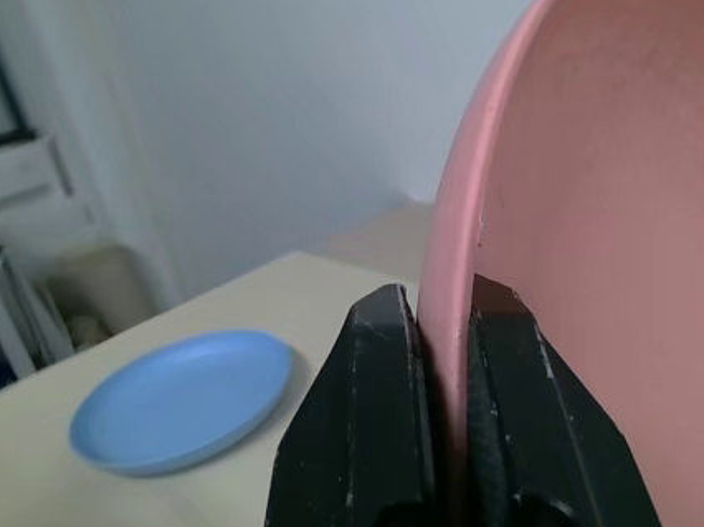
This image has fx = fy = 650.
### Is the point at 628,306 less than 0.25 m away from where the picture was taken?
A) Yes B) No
A)

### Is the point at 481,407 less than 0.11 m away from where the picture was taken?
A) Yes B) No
A)

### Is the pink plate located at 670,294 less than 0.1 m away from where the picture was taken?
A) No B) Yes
A)

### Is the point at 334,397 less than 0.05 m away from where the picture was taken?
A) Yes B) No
B)

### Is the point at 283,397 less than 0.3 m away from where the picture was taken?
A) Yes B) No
B)

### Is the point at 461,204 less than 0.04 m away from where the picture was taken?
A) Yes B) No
B)

